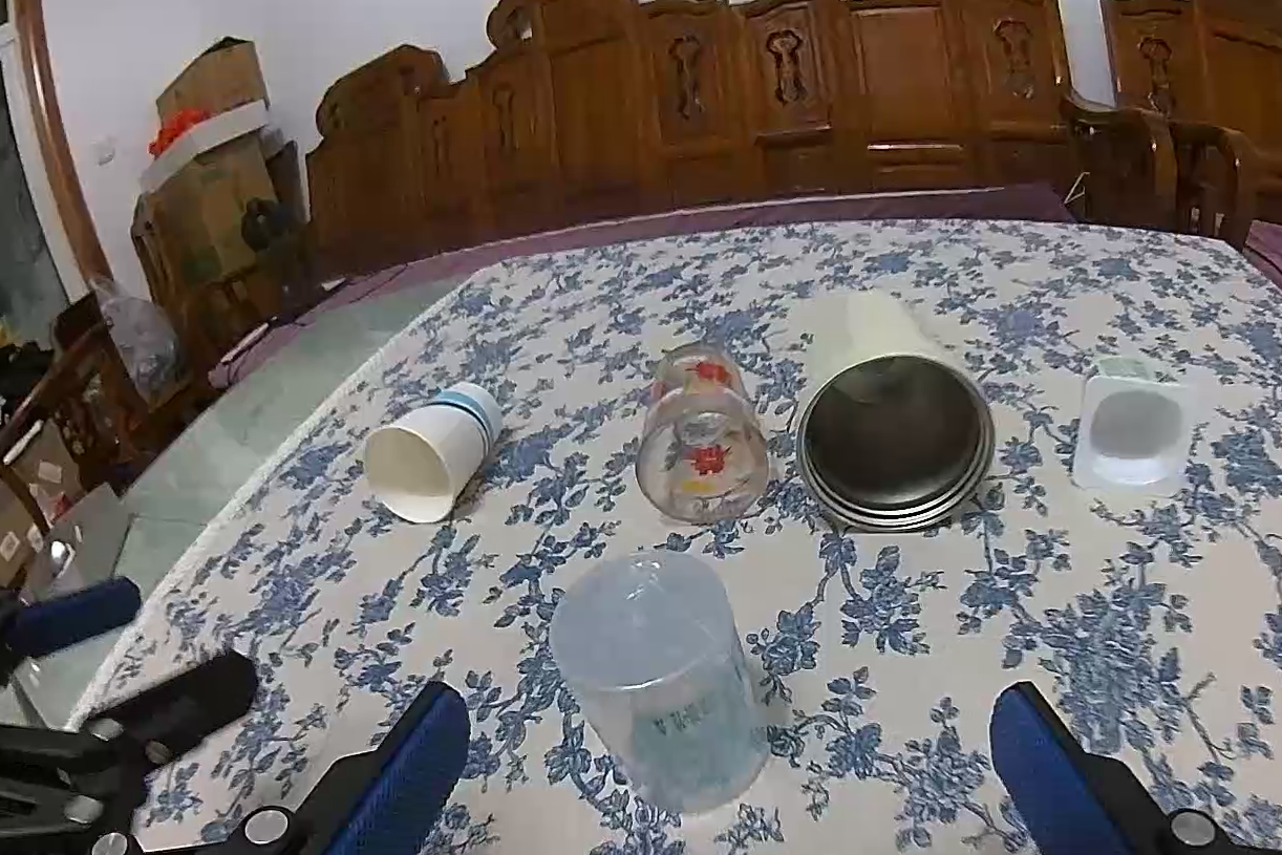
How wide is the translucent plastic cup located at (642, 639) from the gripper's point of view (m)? 0.050
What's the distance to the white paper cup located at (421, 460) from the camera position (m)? 0.360
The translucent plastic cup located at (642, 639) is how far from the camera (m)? 0.181
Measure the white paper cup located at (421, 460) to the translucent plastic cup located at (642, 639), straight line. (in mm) 251
